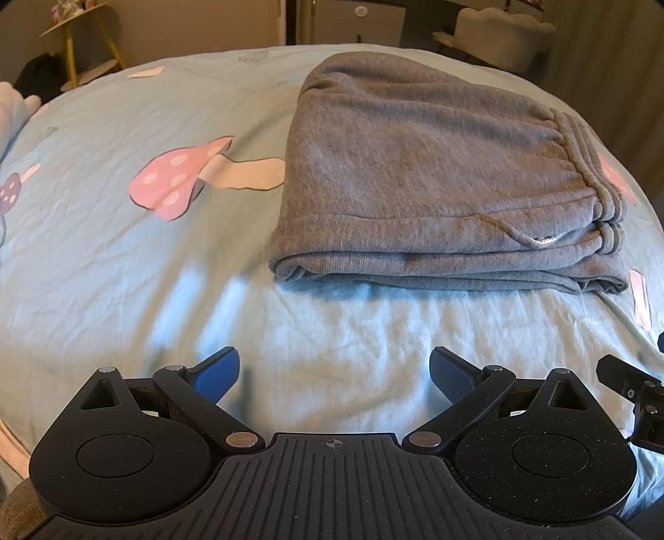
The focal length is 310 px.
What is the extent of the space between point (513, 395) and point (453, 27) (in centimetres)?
170.8

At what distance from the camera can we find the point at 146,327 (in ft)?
0.566

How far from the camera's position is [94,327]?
0.543ft

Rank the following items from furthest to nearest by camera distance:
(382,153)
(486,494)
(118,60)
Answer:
1. (118,60)
2. (382,153)
3. (486,494)

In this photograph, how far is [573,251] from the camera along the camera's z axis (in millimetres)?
187

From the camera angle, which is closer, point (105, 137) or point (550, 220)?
point (550, 220)

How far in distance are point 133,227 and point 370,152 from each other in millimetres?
195

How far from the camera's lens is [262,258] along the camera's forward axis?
8.32 inches

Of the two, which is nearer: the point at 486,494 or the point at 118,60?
the point at 486,494

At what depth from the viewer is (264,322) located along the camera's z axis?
0.186 metres

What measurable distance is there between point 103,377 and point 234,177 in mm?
212

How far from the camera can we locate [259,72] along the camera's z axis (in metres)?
0.370

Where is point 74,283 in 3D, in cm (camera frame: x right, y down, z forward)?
(-20.4, 0.7, 17.9)

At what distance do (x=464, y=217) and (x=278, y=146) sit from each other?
188 mm

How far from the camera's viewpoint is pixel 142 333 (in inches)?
6.69

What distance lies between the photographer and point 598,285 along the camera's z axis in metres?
0.216

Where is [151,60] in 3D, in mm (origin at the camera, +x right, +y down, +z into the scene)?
(-1110, -1302, 1298)

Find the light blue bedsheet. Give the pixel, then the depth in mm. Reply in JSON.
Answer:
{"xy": [124, 257], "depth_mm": 198}
